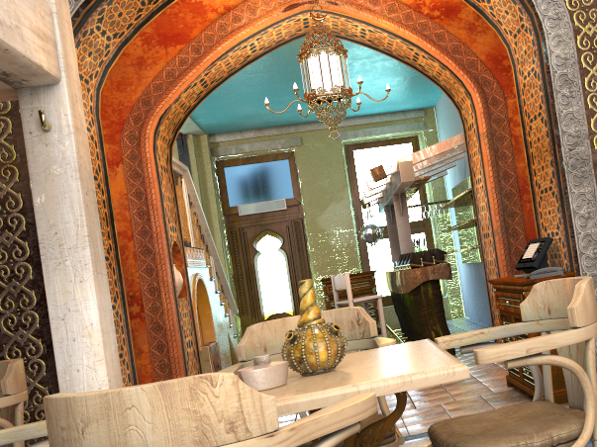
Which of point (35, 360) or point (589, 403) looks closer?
point (589, 403)

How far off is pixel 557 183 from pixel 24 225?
3911mm

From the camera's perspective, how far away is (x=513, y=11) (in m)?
7.01

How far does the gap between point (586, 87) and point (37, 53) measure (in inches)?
162

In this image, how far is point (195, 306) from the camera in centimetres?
1106

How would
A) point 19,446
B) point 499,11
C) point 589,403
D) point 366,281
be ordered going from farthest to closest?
1. point 366,281
2. point 499,11
3. point 19,446
4. point 589,403

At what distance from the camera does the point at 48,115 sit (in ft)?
14.9

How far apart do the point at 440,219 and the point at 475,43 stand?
26.1ft

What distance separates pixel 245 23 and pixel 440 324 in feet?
14.9

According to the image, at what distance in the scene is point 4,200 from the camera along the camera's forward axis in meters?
6.69

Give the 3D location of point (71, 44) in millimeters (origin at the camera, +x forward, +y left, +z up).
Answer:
(4749, 1097, 905)

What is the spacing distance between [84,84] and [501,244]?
4.70 m

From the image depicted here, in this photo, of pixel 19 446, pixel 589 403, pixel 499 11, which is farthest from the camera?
pixel 499 11

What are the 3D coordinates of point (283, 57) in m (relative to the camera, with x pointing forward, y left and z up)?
(12.32, 0.20, 2.31)

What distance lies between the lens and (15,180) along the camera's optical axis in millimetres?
6678

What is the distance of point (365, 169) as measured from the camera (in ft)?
58.1

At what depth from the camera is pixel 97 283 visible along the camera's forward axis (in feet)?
14.8

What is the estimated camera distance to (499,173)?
9.70m

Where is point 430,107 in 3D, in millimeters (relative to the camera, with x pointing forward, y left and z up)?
(17495, -2650, 2421)

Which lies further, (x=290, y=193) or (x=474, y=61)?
(x=290, y=193)

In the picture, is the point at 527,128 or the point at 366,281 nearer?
the point at 527,128

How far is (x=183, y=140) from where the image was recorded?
17.2 m

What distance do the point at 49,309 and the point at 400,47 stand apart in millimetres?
6832
